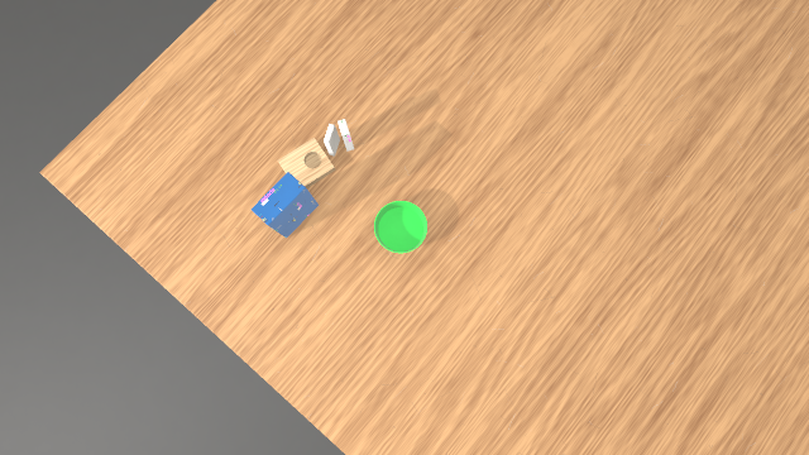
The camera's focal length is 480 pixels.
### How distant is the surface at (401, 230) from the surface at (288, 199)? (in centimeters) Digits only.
16.4

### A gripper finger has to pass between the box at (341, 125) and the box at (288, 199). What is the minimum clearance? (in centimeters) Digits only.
8.4

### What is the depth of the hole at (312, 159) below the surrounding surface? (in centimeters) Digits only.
1.0

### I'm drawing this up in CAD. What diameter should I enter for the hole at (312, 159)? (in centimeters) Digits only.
2.5

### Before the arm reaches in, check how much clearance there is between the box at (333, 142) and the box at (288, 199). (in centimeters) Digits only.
6.4

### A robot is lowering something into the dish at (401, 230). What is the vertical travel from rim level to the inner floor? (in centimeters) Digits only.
1.9

